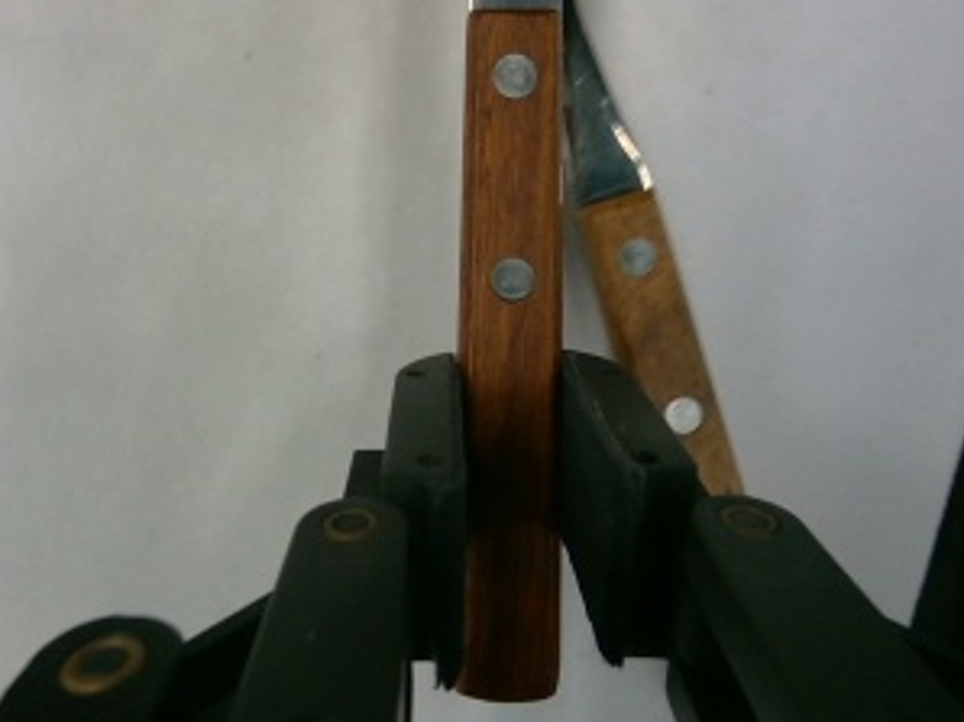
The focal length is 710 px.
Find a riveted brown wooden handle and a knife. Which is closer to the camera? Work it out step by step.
Riveted brown wooden handle: pixel (509, 325), depth ≈ 8.6 cm
Knife: pixel (658, 348), depth ≈ 11.6 cm
Compare the depths: 8.6 < 11.6
Closer to the camera: riveted brown wooden handle
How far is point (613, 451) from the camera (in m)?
0.073
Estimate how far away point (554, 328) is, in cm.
8.7
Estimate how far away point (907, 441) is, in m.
0.124
